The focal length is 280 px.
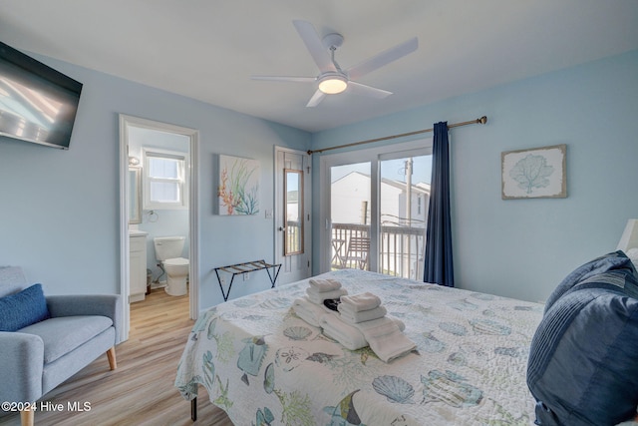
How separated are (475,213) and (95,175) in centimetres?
376

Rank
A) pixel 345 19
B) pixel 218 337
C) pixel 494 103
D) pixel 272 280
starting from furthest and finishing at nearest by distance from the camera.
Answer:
1. pixel 272 280
2. pixel 494 103
3. pixel 345 19
4. pixel 218 337

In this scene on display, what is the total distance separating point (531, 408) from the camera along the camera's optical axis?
87 centimetres

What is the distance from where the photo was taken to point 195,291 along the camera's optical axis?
3223mm

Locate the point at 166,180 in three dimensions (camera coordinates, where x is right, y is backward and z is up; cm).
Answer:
(-248, -454, 54)

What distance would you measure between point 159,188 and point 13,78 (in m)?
2.75

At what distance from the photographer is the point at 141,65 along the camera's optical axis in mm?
2406

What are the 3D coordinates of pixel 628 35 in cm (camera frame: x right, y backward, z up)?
(221, -199, 127)

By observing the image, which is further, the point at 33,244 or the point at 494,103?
the point at 494,103

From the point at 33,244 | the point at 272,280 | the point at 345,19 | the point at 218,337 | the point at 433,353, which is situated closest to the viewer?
the point at 433,353

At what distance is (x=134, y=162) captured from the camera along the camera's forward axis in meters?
4.19

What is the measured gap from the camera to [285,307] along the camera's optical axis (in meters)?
1.75

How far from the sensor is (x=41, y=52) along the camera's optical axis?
2207 millimetres

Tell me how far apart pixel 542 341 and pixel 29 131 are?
10.3 feet

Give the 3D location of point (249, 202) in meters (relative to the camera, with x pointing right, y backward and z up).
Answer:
(-0.92, -3.70, 0.15)

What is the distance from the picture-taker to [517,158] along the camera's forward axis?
2693mm

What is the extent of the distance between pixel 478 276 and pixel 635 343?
97.8 inches

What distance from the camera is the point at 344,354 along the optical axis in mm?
1189

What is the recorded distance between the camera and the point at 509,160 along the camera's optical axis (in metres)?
2.74

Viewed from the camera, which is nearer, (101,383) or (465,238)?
(101,383)

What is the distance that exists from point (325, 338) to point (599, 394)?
0.94 m

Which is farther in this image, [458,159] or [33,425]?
[458,159]

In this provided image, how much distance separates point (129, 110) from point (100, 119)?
265mm
